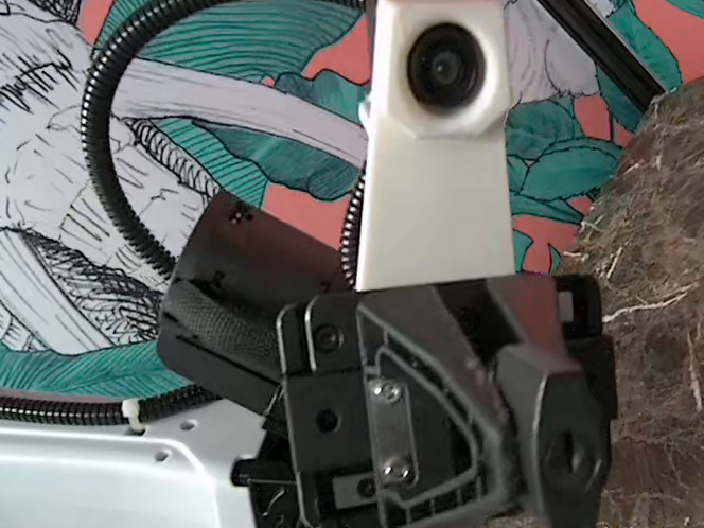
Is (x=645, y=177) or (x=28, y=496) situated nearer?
(x=28, y=496)

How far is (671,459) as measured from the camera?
1.529 feet

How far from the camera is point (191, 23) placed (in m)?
0.821

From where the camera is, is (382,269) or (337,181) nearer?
(382,269)

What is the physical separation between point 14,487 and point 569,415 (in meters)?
0.298

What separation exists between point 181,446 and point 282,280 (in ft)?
0.337

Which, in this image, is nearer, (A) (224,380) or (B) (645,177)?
(A) (224,380)

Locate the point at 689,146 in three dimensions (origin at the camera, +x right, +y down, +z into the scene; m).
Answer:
(0.360, -0.117, 0.724)

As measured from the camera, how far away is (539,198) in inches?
35.43

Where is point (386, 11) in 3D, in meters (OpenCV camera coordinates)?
(0.011, -0.059, 0.195)

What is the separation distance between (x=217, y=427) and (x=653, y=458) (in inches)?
12.61

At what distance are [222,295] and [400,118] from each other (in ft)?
0.357

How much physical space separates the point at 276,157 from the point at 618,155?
44.5 cm

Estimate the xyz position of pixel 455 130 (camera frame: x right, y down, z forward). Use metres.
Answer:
(0.030, -0.033, 0.203)

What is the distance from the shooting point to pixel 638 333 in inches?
23.65

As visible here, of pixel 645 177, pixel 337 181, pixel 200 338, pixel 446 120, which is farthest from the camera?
pixel 337 181

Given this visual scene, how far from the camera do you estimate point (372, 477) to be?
217 mm

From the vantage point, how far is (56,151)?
789 millimetres

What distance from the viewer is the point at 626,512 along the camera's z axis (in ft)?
1.557

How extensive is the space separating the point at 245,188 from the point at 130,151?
0.111 metres

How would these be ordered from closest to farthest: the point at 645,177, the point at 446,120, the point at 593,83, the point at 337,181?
the point at 446,120 < the point at 645,177 < the point at 337,181 < the point at 593,83

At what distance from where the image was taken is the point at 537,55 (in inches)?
35.94

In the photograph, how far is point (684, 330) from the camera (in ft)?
1.782
